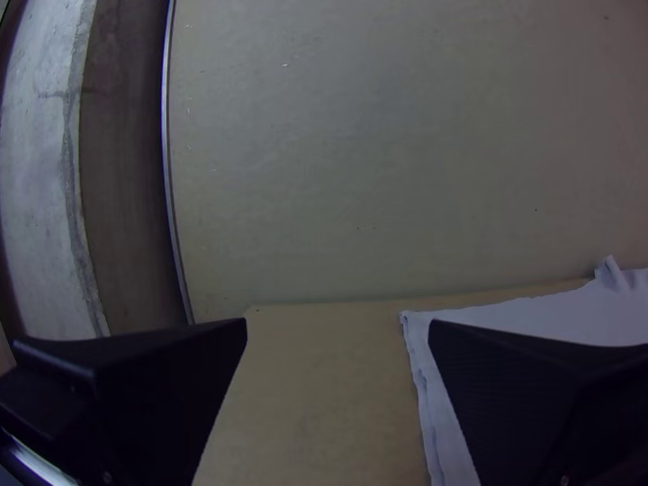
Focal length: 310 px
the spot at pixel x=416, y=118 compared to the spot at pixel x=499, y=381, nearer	the spot at pixel x=499, y=381
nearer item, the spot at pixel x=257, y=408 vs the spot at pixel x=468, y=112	the spot at pixel x=257, y=408
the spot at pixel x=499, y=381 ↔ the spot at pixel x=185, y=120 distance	26.6 inches
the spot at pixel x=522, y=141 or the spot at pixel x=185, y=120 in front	the spot at pixel x=522, y=141
